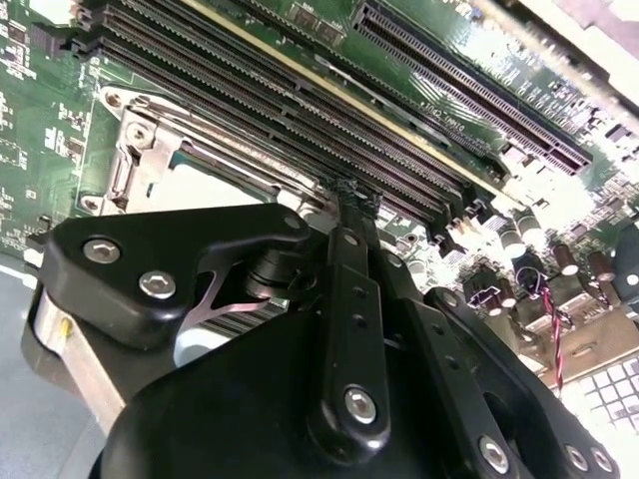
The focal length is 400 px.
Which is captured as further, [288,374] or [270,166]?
[270,166]

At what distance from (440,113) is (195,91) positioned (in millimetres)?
82

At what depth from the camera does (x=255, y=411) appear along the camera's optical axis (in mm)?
62

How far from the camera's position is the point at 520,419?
8.7 cm

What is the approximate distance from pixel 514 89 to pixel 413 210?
0.05 metres

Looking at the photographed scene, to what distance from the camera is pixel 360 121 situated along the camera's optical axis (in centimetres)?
13.3

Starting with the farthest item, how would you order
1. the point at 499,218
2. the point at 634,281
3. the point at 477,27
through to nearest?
the point at 634,281, the point at 499,218, the point at 477,27

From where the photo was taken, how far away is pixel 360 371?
69 millimetres

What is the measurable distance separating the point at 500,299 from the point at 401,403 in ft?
0.40

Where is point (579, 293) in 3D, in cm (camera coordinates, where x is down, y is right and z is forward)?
(2.3, 10.8, 16.2)

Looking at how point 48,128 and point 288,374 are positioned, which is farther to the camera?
point 48,128

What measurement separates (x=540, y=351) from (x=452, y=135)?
0.364ft

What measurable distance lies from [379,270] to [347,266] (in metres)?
0.02

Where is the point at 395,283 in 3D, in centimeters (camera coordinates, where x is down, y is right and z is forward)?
(1.3, 2.2, 11.1)

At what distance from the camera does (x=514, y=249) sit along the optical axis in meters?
0.16

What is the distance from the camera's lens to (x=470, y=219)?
14.5 centimetres

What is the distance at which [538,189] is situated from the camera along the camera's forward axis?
0.484 ft

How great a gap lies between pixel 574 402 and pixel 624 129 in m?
0.11

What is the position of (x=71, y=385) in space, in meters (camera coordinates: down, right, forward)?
(0.030, -0.050, 0.080)

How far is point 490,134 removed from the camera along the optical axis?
0.14 meters

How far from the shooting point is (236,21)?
11.5 cm

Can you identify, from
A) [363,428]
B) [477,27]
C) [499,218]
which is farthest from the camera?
[499,218]

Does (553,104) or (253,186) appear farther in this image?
(253,186)
